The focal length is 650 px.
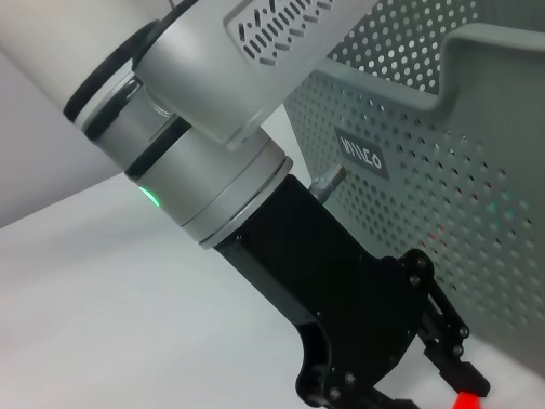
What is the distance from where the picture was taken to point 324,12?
22.9 centimetres

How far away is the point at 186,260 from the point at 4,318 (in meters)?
0.161

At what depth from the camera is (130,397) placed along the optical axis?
1.381ft

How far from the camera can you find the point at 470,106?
9.95 inches

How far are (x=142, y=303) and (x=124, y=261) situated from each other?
0.072m

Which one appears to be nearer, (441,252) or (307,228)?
(307,228)

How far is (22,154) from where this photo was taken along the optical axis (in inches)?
27.97

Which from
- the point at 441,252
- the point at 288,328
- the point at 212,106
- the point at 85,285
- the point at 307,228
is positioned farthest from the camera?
the point at 85,285

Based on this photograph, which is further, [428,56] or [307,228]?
[428,56]

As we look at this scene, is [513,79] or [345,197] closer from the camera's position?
[513,79]

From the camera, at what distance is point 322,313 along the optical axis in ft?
0.831

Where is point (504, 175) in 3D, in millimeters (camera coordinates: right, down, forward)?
(93, -12, 262)

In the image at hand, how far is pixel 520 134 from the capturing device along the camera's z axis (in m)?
0.237

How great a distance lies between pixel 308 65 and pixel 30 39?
0.316 feet

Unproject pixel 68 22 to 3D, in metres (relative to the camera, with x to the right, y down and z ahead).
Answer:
(-0.070, -0.063, 0.229)

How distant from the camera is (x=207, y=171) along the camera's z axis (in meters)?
0.240

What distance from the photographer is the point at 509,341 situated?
0.328 m

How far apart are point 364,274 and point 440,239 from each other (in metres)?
0.087

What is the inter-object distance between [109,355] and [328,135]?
21.8cm

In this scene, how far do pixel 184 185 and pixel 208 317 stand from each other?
0.781ft

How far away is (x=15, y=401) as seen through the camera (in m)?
0.456

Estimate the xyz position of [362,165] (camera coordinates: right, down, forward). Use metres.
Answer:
(0.052, -0.023, 0.376)

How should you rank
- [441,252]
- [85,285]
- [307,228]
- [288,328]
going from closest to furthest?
[307,228] < [441,252] < [288,328] < [85,285]
